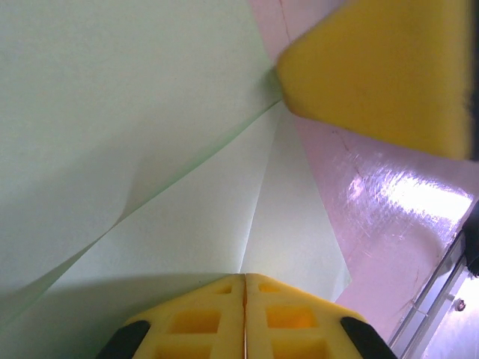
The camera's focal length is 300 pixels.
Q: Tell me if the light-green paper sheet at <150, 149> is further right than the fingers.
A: No
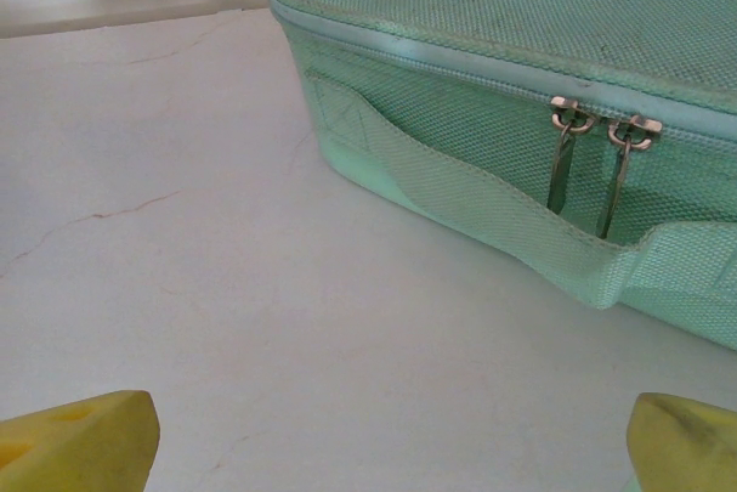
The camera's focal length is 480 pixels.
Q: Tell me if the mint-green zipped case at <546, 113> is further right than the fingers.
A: Yes
